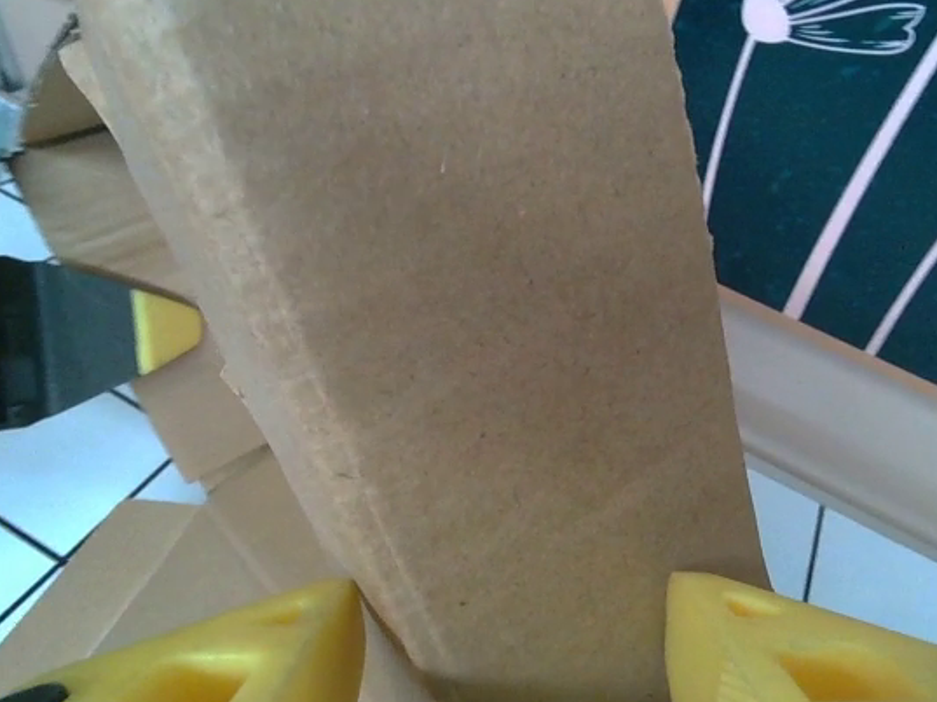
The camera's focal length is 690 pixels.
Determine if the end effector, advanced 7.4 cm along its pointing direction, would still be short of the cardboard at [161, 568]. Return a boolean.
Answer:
true
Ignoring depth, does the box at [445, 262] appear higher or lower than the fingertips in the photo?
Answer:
higher
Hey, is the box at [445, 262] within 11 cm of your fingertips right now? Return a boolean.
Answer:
true
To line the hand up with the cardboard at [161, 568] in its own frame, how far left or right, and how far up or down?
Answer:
left: 15.7 cm and down: 15.4 cm
